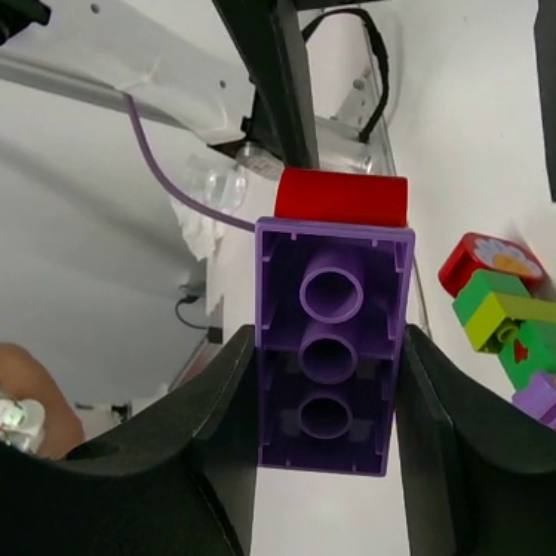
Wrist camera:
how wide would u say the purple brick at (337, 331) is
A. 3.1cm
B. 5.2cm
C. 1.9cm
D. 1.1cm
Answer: A
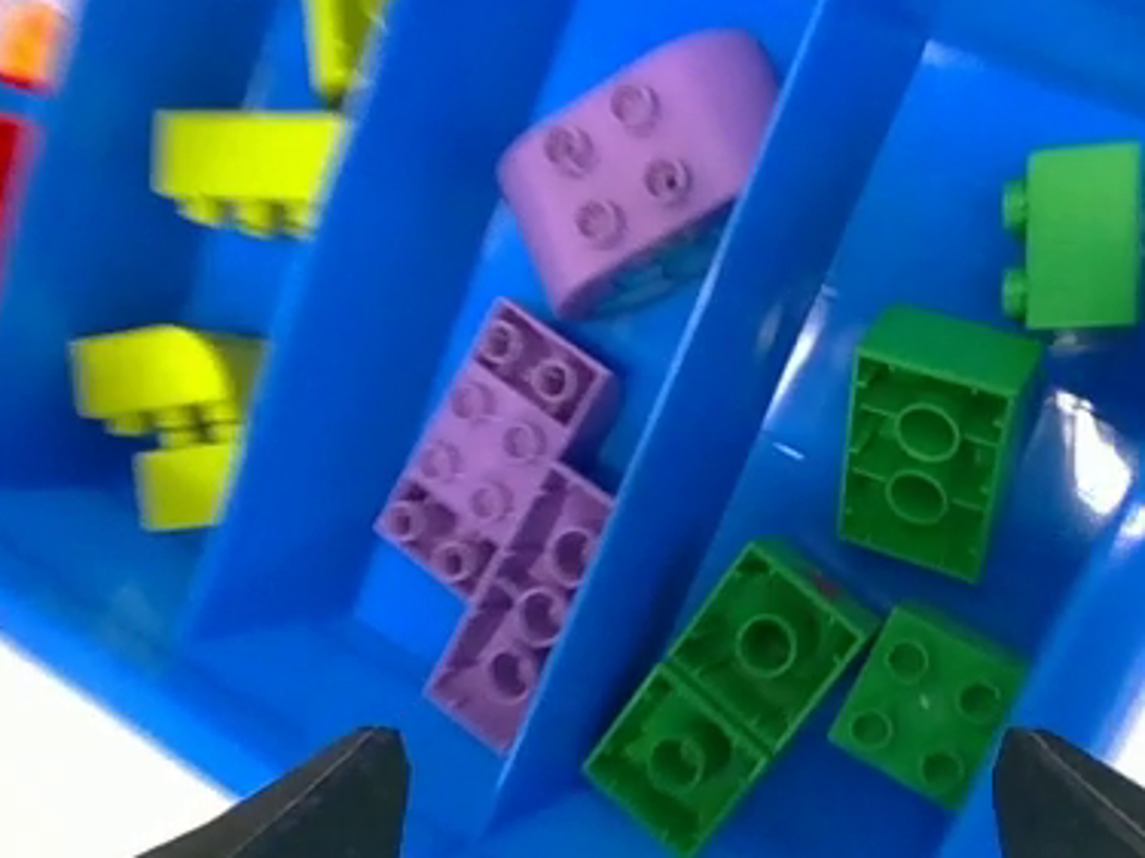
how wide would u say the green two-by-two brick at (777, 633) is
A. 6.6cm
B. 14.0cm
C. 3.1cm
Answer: C
